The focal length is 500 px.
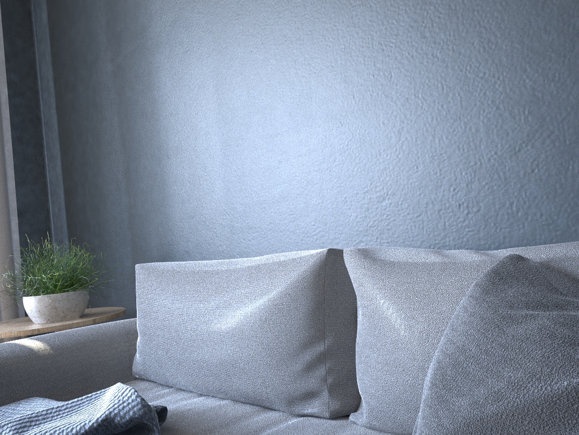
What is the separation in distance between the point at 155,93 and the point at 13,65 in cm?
127

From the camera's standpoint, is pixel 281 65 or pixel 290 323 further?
pixel 281 65

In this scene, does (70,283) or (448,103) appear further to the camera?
(70,283)

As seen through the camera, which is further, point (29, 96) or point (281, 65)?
point (29, 96)

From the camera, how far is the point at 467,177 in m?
1.22

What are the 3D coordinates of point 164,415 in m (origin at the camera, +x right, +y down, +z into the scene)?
(-0.28, 0.43, 1.13)

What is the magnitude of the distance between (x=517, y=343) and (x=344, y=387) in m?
0.63

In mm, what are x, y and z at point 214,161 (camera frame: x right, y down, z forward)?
(-280, -240, 1875)

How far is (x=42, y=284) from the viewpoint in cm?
195

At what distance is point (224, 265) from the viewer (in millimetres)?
1440

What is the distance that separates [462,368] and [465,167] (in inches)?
27.1

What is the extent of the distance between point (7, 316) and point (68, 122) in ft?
3.44

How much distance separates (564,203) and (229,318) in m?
0.81

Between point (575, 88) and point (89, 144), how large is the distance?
7.24ft

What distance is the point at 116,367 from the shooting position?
164 centimetres

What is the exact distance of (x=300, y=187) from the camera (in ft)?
5.22

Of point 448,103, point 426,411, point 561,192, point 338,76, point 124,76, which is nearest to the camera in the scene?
point 426,411

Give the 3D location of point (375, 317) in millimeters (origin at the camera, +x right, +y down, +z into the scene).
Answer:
(166, 177, 969)

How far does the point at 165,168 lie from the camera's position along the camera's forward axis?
6.88 feet

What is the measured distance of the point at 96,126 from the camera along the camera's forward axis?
8.14 ft

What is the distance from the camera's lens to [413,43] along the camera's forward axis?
130 cm

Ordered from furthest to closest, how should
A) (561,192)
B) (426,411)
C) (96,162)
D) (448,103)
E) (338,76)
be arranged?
1. (96,162)
2. (338,76)
3. (448,103)
4. (561,192)
5. (426,411)

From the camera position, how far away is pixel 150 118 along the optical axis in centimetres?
215
